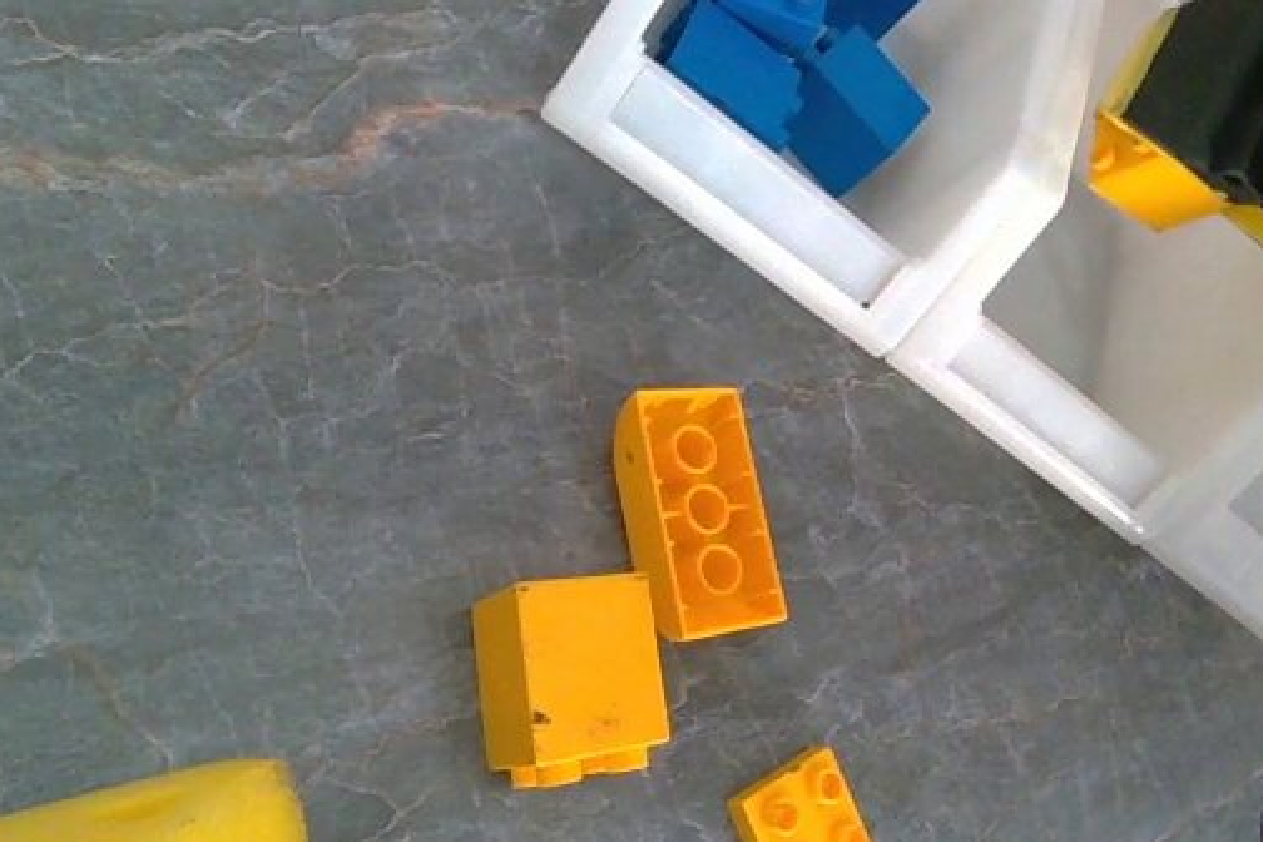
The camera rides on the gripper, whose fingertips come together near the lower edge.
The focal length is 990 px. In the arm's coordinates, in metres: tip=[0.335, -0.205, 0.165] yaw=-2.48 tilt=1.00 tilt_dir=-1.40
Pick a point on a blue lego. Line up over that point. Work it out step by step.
Blue lego: at (863, 111)
Spot straight below the gripper: (366, 822)
Error right in the picture ≈ 0.114 m
Error up in the picture ≈ 0.213 m
Picture right, in the arm's axes = (cos(yaw), sin(yaw)) = (cos(-2.48), sin(-2.48)) = (-0.789, -0.614)
Picture up, in the arm's axes = (-sin(yaw), cos(yaw)) = (0.614, -0.789)
Move = error right * picture right + error up * picture up = 0.114 * (-0.789, -0.614) + 0.213 * (0.614, -0.789) = (0.041, -0.238) m
Goal = tip + move = (0.335, -0.205) + (0.041, -0.238) = (0.376, -0.443) m
Distance to move = sqrt(0.041^2 + (-0.238)^2) = 0.242 m
Lined up already (within 0.02 m)? 0.242 >= 0.02, so no
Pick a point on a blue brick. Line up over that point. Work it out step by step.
Blue brick: at (712, 51)
Spot straight below the gripper: (366, 822)
Error right in the picture ≈ 0.059 m
Error up in the picture ≈ 0.210 m
Picture right, in the arm's axes = (cos(yaw), sin(yaw)) = (cos(-2.48), sin(-2.48)) = (-0.789, -0.614)
Picture up, in the arm's axes = (-sin(yaw), cos(yaw)) = (0.614, -0.789)
Move = error right * picture right + error up * picture up = 0.059 * (-0.789, -0.614) + 0.210 * (0.614, -0.789) = (0.082, -0.202) m
Goal = tip + move = (0.335, -0.205) + (0.082, -0.202) = (0.417, -0.407) m
Distance to move = sqrt(0.082^2 + (-0.202)^2) = 0.218 m
Lined up already (within 0.02 m)? 0.218 >= 0.02, so no
